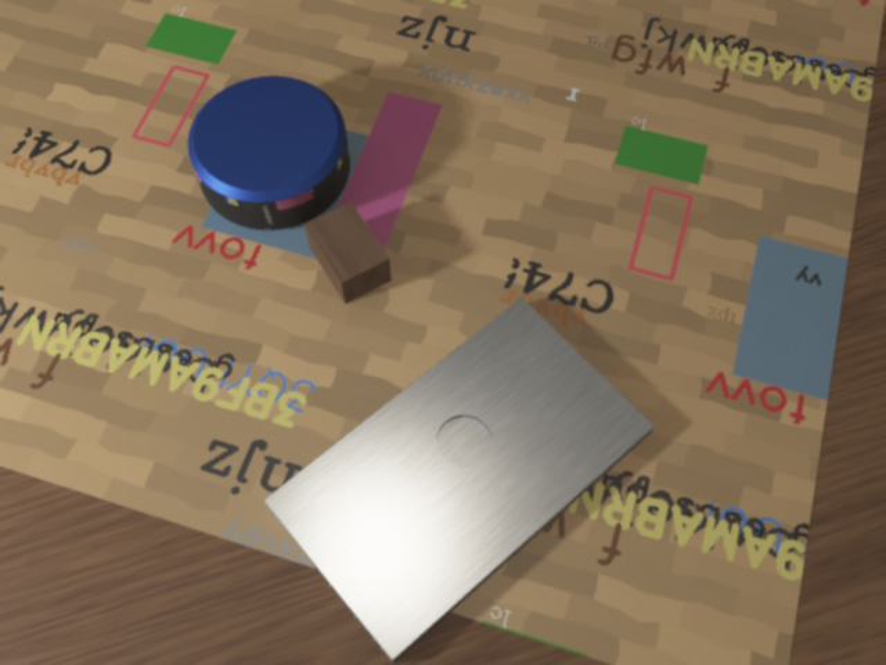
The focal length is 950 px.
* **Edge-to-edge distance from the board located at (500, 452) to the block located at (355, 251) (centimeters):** 5.6
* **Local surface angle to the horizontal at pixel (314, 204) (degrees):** 90
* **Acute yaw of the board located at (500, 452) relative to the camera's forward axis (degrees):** 49
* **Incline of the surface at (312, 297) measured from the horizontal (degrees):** 0
